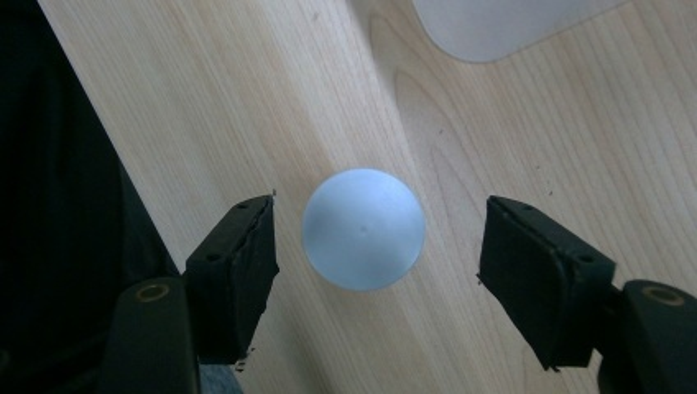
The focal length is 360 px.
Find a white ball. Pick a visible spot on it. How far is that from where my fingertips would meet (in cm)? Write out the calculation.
Where the fingertips would meet: at (376, 217), depth ≈ 11.2 cm
White ball: at (364, 225), depth ≈ 11.3 cm
Ahead = object depth − fingertip depth = 11.3 − 11.2 = 0.1 cm
Right of the fingertips ≈ -0.4 cm
Down from the fingertips ≈ 0.3 cm
Total distance = √(ahead² + right² + down²) = √(0.1² + (-0.4)² + 0.3²) = 0.5 cm
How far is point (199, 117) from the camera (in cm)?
16.4
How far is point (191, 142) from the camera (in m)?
0.165
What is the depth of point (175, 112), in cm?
16.4
